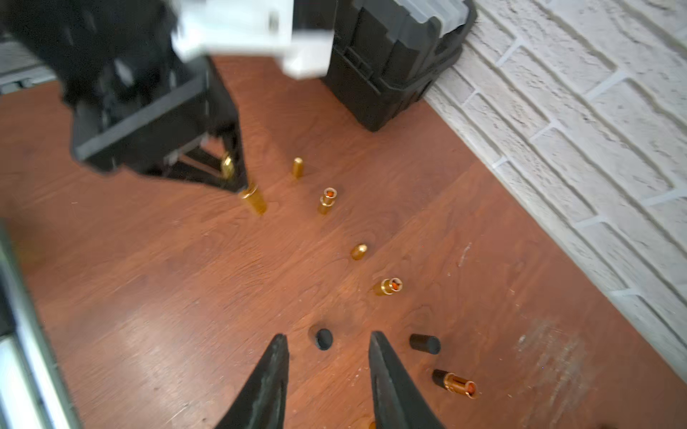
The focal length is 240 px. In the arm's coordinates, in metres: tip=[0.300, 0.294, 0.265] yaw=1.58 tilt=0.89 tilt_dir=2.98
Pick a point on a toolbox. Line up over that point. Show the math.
Toolbox: at (397, 39)
Spot straight below the gripper: (293, 331)
Error right in the picture ≈ 0.102 m
Error up in the picture ≈ 0.338 m
Picture right, in the arm's axes = (cos(yaw), sin(yaw)) = (cos(1.58), sin(1.58)) = (-0.009, 1.000)
Picture up, in the arm's axes = (-sin(yaw), cos(yaw)) = (-1.000, -0.009)
Move = error right × picture right + error up × picture up = 0.102 × (-0.009, 1.000) + 0.338 × (-1.000, -0.009) = (-0.339, 0.099) m
Target = tip + move = (0.300, 0.294) + (-0.339, 0.099) = (-0.039, 0.393) m
Length of the move = √((-0.339)² + 0.099²) = 0.353 m
Lined up before moving (within 0.02 m)? 0.353 ≥ 0.02, so no
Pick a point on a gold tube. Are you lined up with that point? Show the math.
Gold tube: at (297, 172)
Spot straight below the gripper: (293, 331)
Error right in the picture ≈ -0.013 m
Error up in the picture ≈ 0.220 m
Picture right, in the arm's axes = (cos(yaw), sin(yaw)) = (cos(1.58), sin(1.58)) = (-0.009, 1.000)
Picture up, in the arm's axes = (-sin(yaw), cos(yaw)) = (-1.000, -0.009)
Move = error right × picture right + error up × picture up = -0.013 × (-0.009, 1.000) + 0.220 × (-1.000, -0.009) = (-0.220, -0.015) m
Target = tip + move = (0.300, 0.294) + (-0.220, -0.015) = (0.080, 0.279) m
Length of the move = √((-0.220)² + (-0.015)²) = 0.221 m
Lined up (within 0.02 m)? 0.221 ≥ 0.02, so no
